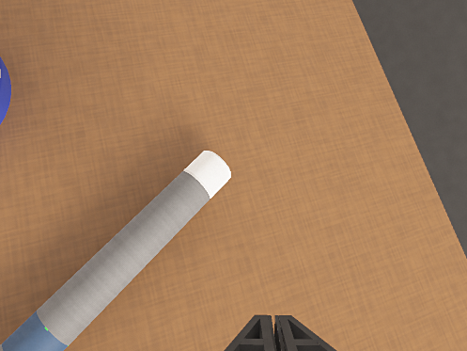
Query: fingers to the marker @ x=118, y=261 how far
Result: 6.2 cm
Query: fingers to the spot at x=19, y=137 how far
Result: 12.4 cm
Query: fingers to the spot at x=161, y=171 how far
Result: 8.6 cm
